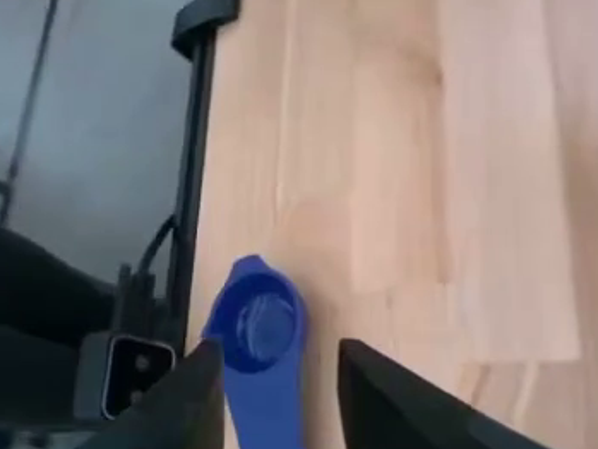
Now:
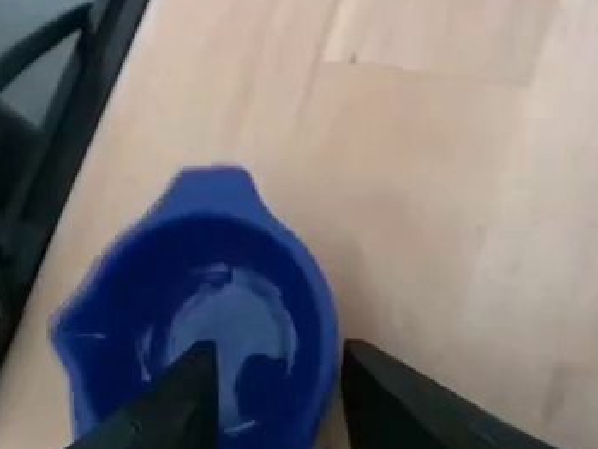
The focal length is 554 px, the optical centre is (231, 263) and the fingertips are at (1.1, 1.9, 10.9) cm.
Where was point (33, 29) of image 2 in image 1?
[154, 236]
